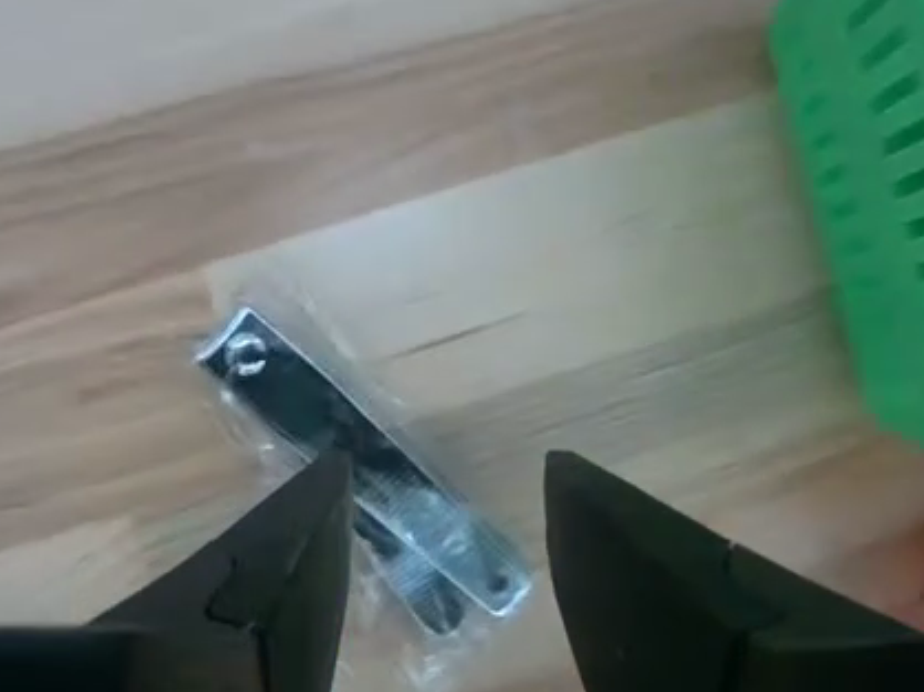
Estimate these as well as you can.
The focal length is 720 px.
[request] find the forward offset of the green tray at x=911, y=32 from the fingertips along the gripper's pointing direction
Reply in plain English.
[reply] Along the tool axis, the green tray at x=911, y=32 sits beyond the tool tip by 0.020 m.
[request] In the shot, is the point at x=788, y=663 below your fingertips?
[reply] Yes.
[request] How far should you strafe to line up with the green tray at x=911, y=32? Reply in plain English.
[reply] I need to move sideways to line up with the green tray at x=911, y=32, and the move is 0.067 m right.
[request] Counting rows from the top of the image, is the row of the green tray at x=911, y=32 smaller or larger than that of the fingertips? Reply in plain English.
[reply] The row number is smaller for the green tray at x=911, y=32.
